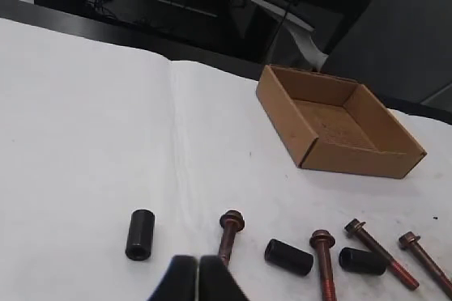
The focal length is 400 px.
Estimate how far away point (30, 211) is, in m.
0.274
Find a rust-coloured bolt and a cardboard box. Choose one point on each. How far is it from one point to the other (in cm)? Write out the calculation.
Rust-coloured bolt: pixel (353, 228), depth ~ 35.0 cm
Cardboard box: pixel (334, 127), depth ~ 51.3 cm
Gap in the image plane ~ 11.6 cm
Depth gap = 51.3 - 35.0 = 16.3 cm
Distance = sqrt(gap in the image plane**2 + depth gap**2) = sqrt(11.6**2 + 16.3**2) = 20.0 cm
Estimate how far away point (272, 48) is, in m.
2.058
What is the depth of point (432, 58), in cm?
92.5
